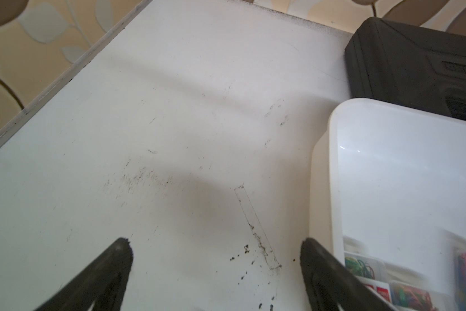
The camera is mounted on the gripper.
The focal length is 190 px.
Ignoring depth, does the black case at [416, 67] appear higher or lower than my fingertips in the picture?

Higher.

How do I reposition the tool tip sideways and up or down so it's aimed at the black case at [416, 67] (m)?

Right: 0.263 metres / up: 0.059 metres.

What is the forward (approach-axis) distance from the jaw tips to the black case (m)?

Around 0.200 metres.

